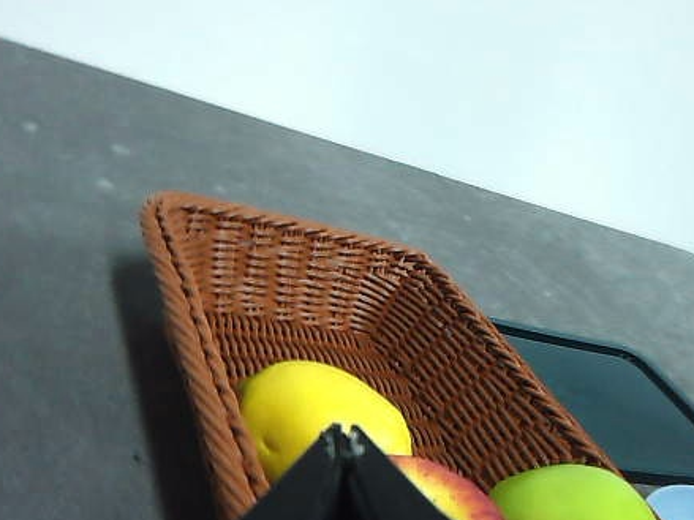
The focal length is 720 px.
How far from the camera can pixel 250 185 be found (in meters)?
0.61

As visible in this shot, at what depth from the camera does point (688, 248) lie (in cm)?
112.2

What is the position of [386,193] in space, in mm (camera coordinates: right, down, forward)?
(41, -69, 753)

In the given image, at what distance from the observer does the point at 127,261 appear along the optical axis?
0.42 meters

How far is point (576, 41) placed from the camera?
0.86 metres

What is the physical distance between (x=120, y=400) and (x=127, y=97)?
422 millimetres

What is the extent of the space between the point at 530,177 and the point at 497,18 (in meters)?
0.23

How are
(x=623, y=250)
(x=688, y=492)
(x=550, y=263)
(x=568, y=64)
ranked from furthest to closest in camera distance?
1. (x=623, y=250)
2. (x=568, y=64)
3. (x=550, y=263)
4. (x=688, y=492)

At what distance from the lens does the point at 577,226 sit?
986mm

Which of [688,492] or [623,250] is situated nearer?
[688,492]

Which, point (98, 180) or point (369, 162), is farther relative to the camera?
point (369, 162)

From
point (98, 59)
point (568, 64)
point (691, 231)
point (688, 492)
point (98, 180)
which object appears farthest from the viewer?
point (691, 231)

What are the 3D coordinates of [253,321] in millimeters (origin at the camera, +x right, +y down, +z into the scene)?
(-53, 35, 405)

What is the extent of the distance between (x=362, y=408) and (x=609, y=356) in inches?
15.81

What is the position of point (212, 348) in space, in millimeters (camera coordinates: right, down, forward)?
(-50, 33, 266)

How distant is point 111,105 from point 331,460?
1.922ft

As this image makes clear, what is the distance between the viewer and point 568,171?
38.02 inches

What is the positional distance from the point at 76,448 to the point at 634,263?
0.83m

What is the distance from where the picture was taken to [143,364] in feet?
1.13

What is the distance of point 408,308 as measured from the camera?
444 millimetres

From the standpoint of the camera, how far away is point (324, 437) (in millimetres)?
122

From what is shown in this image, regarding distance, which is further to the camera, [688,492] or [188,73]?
[188,73]

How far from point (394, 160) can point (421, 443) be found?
0.55 metres
